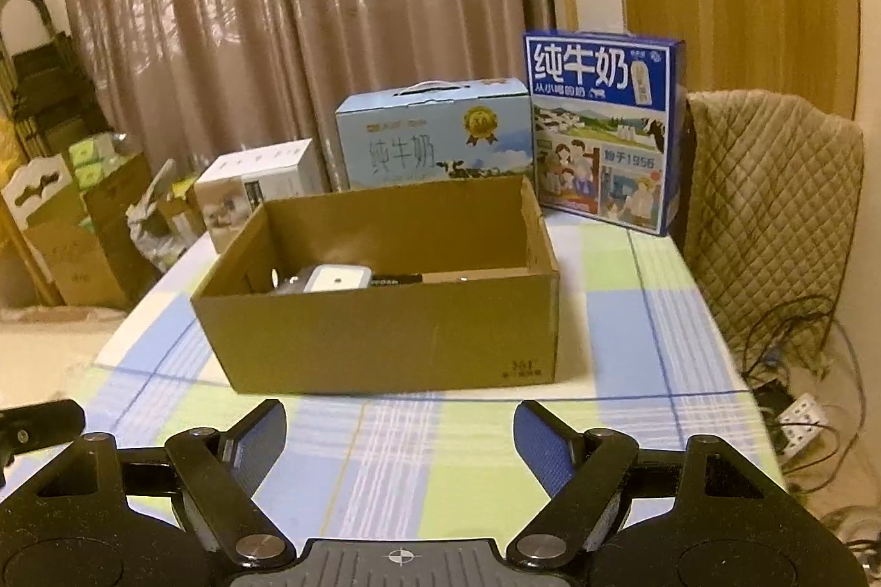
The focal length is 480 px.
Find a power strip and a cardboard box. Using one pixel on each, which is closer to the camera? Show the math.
Power strip: at (805, 410), depth ~ 56.2 cm
Cardboard box: at (431, 129), depth ~ 63.6 cm
Compare the depths: 56.2 < 63.6
Closer: power strip
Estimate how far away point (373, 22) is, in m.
1.38
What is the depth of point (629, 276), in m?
0.56
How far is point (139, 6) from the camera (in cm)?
139.9
